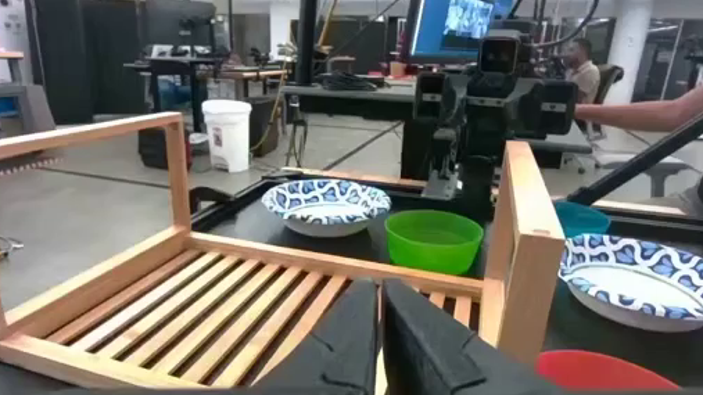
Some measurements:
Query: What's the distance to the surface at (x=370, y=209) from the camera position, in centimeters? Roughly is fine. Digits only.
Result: 63
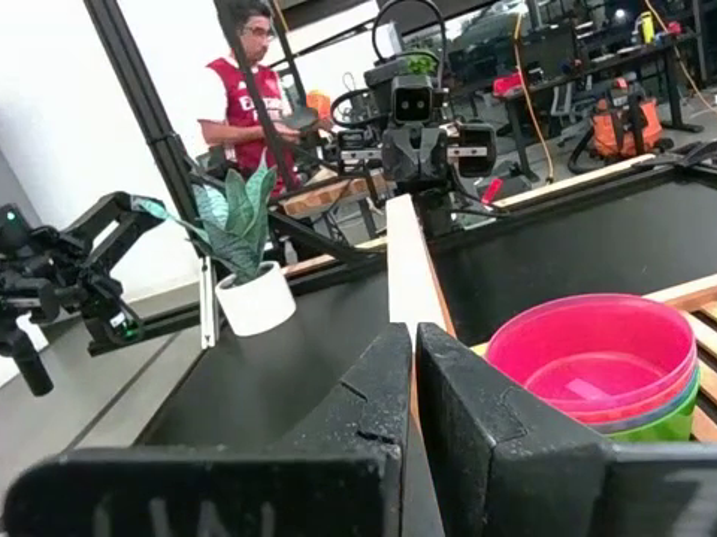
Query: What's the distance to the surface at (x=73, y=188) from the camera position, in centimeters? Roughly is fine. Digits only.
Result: 319
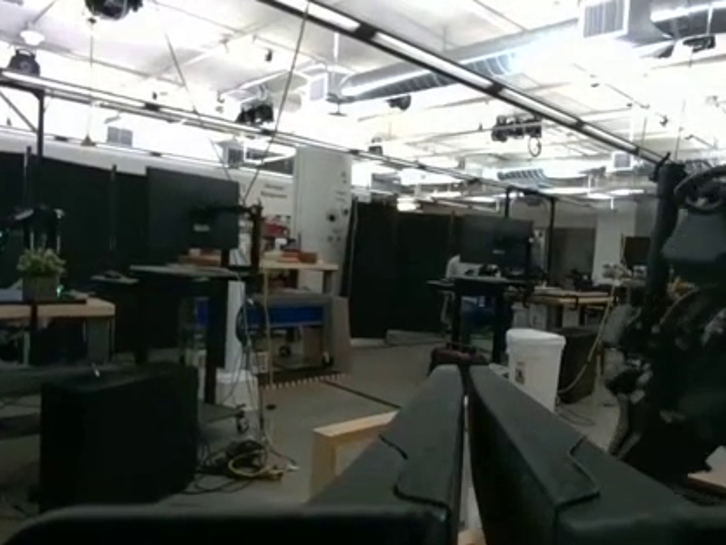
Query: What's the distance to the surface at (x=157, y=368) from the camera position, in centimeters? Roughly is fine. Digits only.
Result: 276
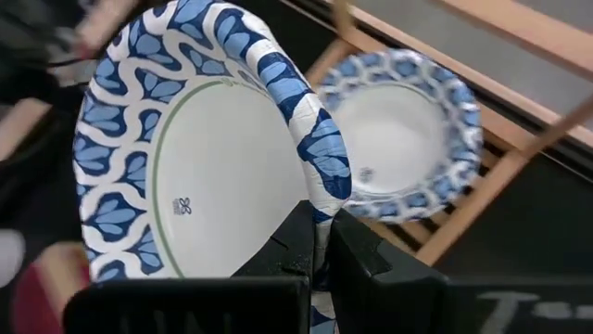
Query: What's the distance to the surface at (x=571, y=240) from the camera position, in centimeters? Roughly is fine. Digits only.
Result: 28
